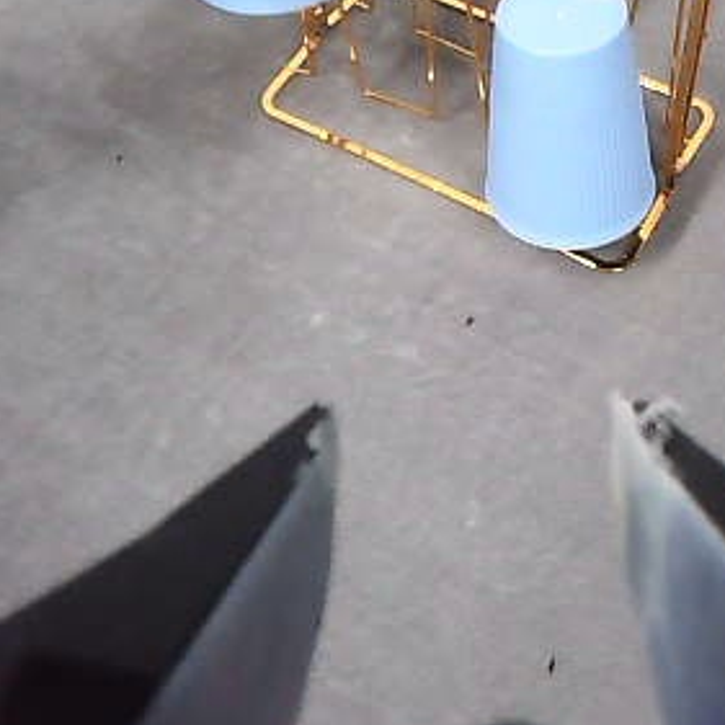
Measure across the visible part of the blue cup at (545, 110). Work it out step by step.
Actual span ≈ 6.6 cm
Edges: (491, 110), (641, 110)
Apparent span = 641 - 491 = 150 px
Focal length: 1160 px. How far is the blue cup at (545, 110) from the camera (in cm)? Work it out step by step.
Depth = focal length * actual span / apparent span = 1160 * 6.6 / 150 = 51.0 cm
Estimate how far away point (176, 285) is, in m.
0.57
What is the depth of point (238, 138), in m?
0.63
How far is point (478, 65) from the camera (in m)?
0.63
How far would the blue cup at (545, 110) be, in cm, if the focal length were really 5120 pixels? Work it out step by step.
Depth = focal length * actual span / apparent span = 5120 * 6.6 / 150 = 225.3 cm
